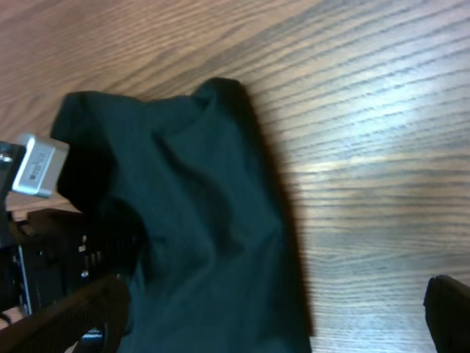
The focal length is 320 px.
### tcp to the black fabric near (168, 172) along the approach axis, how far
0.188m.

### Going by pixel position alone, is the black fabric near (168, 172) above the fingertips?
Yes.

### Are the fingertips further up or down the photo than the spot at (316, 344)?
Up.

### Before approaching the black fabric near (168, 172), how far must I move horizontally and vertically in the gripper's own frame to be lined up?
Left by 0.097m / down by 0.045m.

